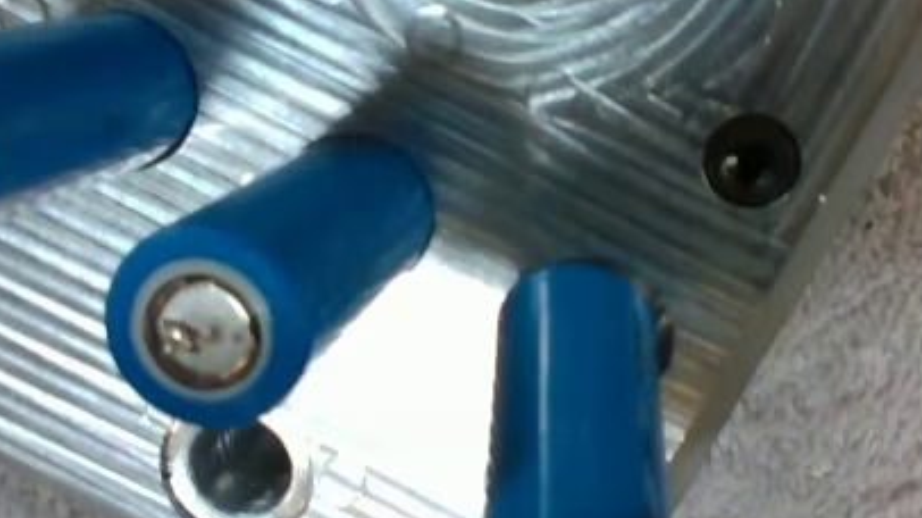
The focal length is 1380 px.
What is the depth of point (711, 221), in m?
0.154
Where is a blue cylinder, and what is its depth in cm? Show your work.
Position in the image: (223, 303)
Edge pixels: (206, 208), (333, 335)
Size in pixels = √((333 − 206)² + (335 − 208)²) = 180 px
Physical size ≈ 1.6 cm
Distance = focal length × physical size / size in pixels = 1380 × 1.6 / 180 = 12.3 cm
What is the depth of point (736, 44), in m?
0.149
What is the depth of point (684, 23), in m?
0.149
